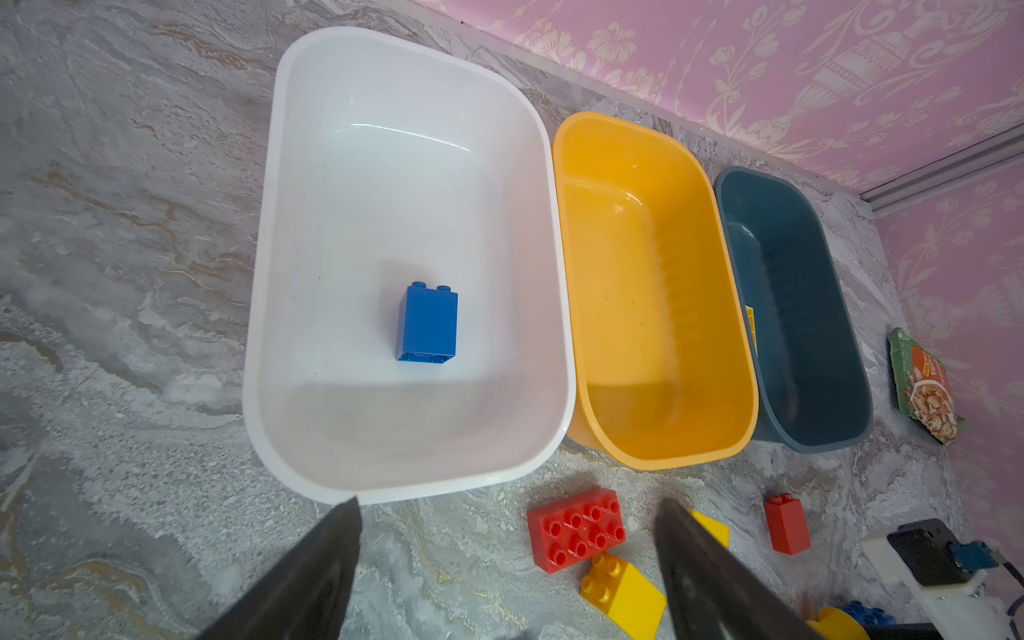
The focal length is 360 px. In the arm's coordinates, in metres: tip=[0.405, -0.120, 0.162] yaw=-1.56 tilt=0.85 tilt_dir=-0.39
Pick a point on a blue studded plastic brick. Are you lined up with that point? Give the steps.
Blue studded plastic brick: at (428, 312)
Spot straight below the gripper: (430, 484)
Offset right in the image ≈ 0.001 m
Offset up in the image ≈ 0.087 m
Image right, in the arm's axes = (cos(yaw), sin(yaw)) = (cos(-1.56), sin(-1.56)) = (0.011, -1.000)
Image up, in the arm's axes = (-sin(yaw), cos(yaw)) = (1.000, 0.011)
Move = offset right × image right + offset up × image up = 0.001 × (0.011, -1.000) + 0.087 × (1.000, 0.011) = (0.087, 0.000) m
Goal = tip + move = (0.405, -0.120) + (0.087, 0.000) = (0.492, -0.120) m
Length of the move = √(0.087² + 0.000²) = 0.087 m
Lined up (within 0.02 m)? 0.087 ≥ 0.02, so no
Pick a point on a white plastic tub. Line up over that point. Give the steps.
White plastic tub: at (410, 181)
Spot straight below the gripper: (430, 484)
Offset right in the image ≈ -0.012 m
Offset up in the image ≈ 0.190 m
Image right, in the arm's axes = (cos(yaw), sin(yaw)) = (cos(-1.56), sin(-1.56)) = (0.011, -1.000)
Image up, in the arm's axes = (-sin(yaw), cos(yaw)) = (1.000, 0.011)
Move = offset right × image right + offset up × image up = -0.012 × (0.011, -1.000) + 0.190 × (1.000, 0.011) = (0.190, 0.014) m
Goal = tip + move = (0.405, -0.120) + (0.190, 0.014) = (0.595, -0.106) m
Length of the move = √(0.190² + 0.014²) = 0.191 m
Lined up to begin with (within 0.02 m)? 0.191 ≥ 0.02, so no
